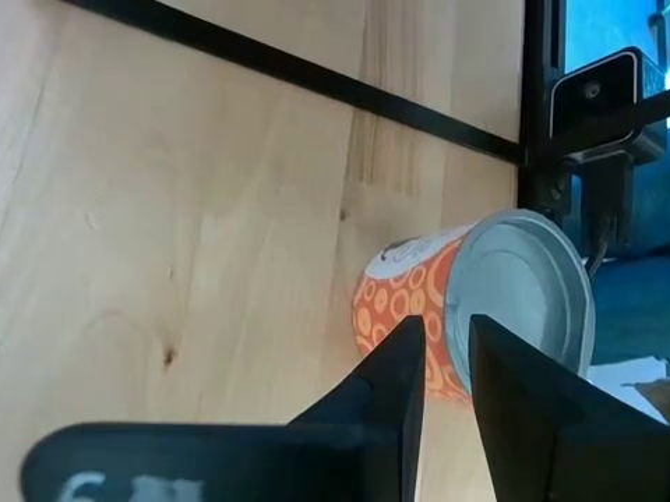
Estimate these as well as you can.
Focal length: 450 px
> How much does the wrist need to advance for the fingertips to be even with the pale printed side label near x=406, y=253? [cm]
Around 4.7 cm to go.
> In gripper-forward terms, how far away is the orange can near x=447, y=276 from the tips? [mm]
Close to 18 mm.
